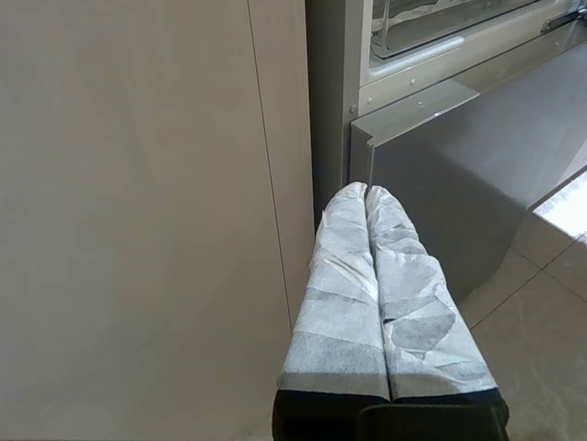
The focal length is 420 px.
The surface at (17, 224) — depth in meters? Answer in a sentence.
I'd estimate 0.384 m.
camera to the surface at (381, 53) distance pls
Answer in meters. Answer in a sentence.
I'd estimate 0.533 m.
In this picture, how far from the camera is the surface at (392, 174) in meters? Tell me briefly.
Close to 0.567 m.
Checking: how far is the surface at (447, 150) from my camera right now in meters? Tell me briefly.
0.625 m or so.
